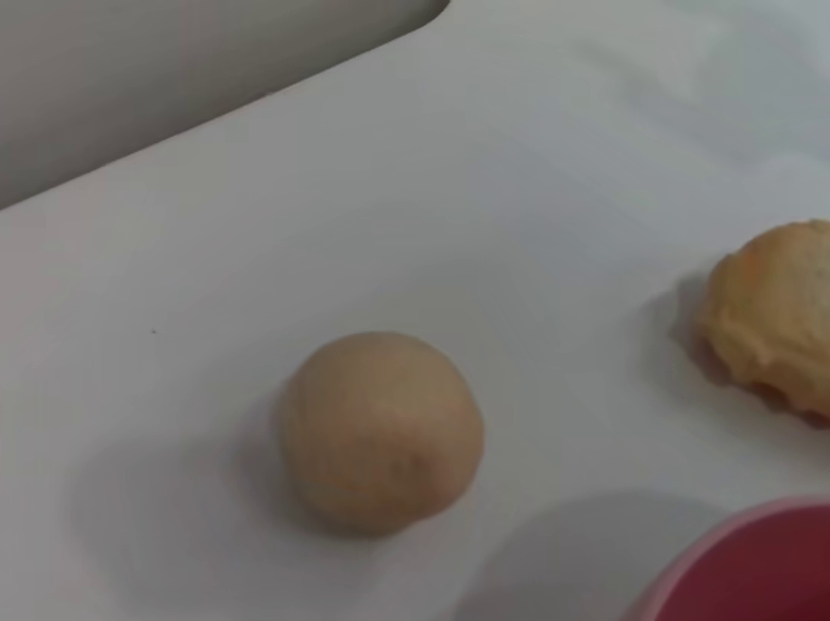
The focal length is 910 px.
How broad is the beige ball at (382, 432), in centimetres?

It's about 5.8 cm across.

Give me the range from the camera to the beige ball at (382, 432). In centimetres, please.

Maybe 24.9 cm.

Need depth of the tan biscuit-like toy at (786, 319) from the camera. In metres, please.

Approximately 0.293 m.

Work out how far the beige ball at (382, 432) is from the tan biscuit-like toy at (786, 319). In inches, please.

It's about 5.6 in.

